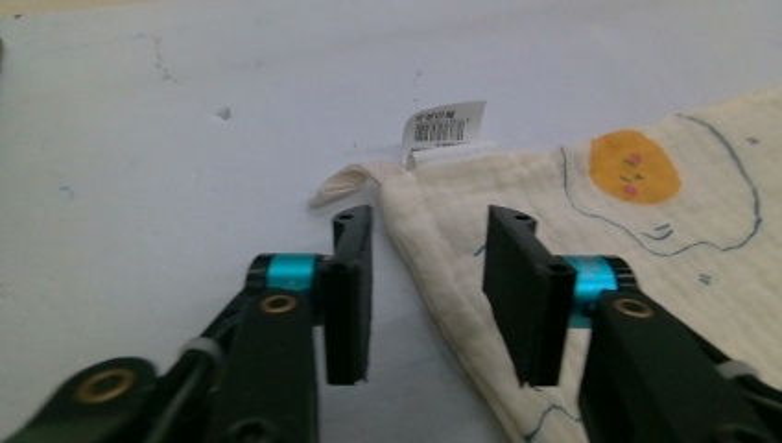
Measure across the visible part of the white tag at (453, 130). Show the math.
Physical span ≈ 3.3 cm
Opposite edges: (402, 142), (481, 124)
Span in pixels = √((481 - 402)² + (142 - 124)²) = 81 px
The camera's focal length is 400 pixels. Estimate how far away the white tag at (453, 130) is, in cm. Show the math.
Distance from the camera = focal length × physical span / span in pixels = 400 × 3.3 / 81 = 16.3 cm
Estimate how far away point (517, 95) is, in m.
0.178
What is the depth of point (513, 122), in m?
0.168
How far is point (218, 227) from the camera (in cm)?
13.3
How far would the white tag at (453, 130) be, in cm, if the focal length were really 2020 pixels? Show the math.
Distance from the camera = focal length × physical span / span in pixels = 2020 × 3.3 / 81 = 82.3 cm
